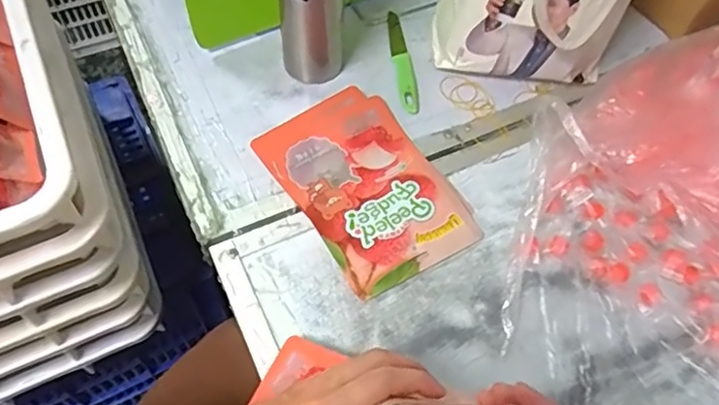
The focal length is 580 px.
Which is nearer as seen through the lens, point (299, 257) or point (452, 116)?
point (299, 257)

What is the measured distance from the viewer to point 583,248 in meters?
0.61

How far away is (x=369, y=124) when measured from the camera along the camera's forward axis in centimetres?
69.5

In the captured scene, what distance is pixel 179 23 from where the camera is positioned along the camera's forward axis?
0.77 metres

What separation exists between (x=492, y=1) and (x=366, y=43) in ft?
0.63

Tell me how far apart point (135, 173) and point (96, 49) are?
82.0cm

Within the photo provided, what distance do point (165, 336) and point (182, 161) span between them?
1.348ft

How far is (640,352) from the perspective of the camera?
22.08 inches

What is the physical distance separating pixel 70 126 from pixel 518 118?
1.693 ft

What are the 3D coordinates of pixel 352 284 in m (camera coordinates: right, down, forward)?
(-0.007, 0.084, 0.591)

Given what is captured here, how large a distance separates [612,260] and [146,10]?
667mm

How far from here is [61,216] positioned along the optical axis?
52.7 cm

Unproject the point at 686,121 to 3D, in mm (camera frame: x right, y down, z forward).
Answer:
(338, -84, 598)

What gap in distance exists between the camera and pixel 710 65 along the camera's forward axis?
2.075 ft

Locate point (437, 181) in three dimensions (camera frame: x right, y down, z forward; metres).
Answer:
(0.089, -0.024, 0.658)

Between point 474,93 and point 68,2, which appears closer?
point 474,93

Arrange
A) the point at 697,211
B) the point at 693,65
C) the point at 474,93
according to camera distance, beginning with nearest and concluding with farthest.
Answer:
the point at 697,211 < the point at 693,65 < the point at 474,93

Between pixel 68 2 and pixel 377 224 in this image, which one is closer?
pixel 377 224

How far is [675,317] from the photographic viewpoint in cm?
58.7

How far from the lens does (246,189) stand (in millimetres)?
652

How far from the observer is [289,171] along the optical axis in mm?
657

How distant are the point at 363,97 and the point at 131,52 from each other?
1.033ft

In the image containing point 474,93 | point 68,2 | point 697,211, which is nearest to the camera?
point 697,211
